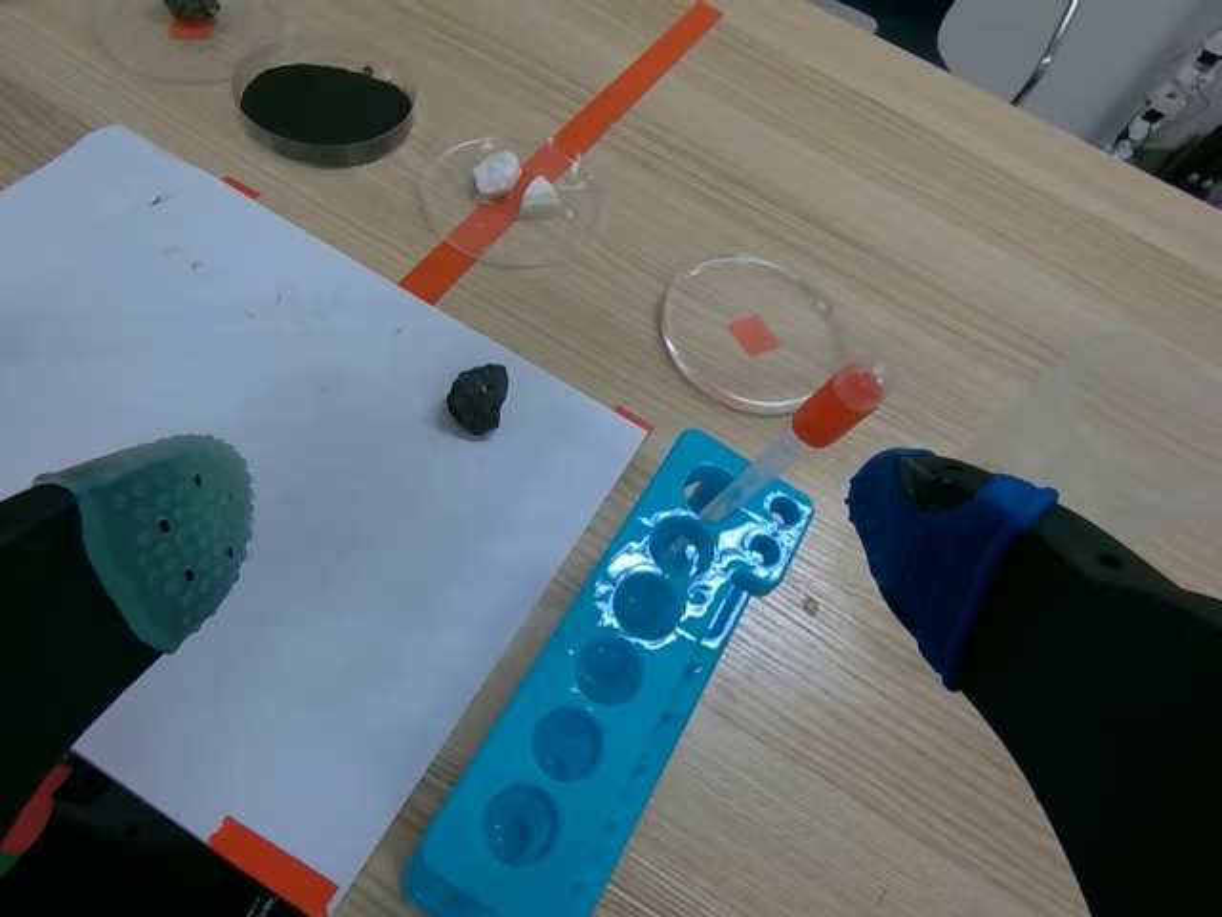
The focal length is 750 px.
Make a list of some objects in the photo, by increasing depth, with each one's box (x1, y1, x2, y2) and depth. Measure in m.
test tube: [701, 355, 894, 522], 0.187 m
blue test tube rack: [401, 432, 813, 917], 0.239 m
white paper sheet: [0, 128, 643, 890], 0.302 m
black rock: [447, 365, 508, 436], 0.306 m
white rock: [474, 151, 521, 197], 0.373 m
clear glass petri dish: [661, 254, 846, 415], 0.373 m
white rock: [519, 176, 561, 218], 0.374 m
clear glass petri dish: [420, 136, 603, 267], 0.378 m
dish of black powder: [241, 63, 412, 145], 0.384 m
clear glass petri dish: [86, 0, 284, 84], 0.387 m
clear plastic beaker: [964, 331, 1222, 544], 0.393 m
clear glass petri dish: [231, 36, 418, 168], 0.412 m

